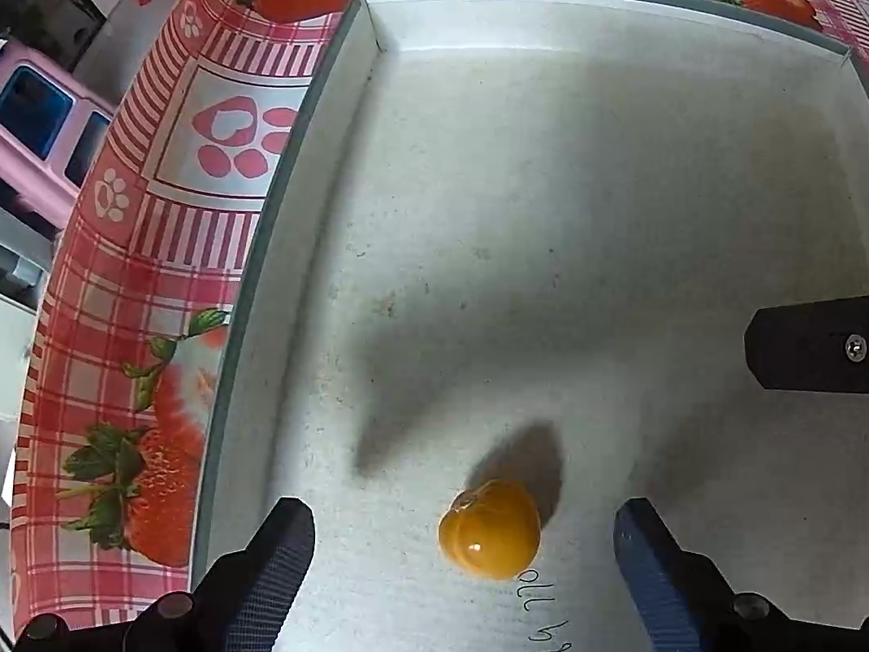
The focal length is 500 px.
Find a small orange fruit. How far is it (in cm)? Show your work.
Location: (490, 541)
Edge pixels: (463, 571), (525, 486)
Apparent size = sqrt((525 - 463)^2 + (571 - 486)^2) = 105 px
Actual size ≈ 2.7 cm
Distance = focal length * actual size / apparent size = 500 * 2.7 / 105 = 12.9 cm
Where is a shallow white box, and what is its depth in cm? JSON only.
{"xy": [620, 184], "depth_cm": 15.5}
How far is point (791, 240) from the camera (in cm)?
14.4
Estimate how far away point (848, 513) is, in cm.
12.1
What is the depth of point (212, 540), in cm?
11.2
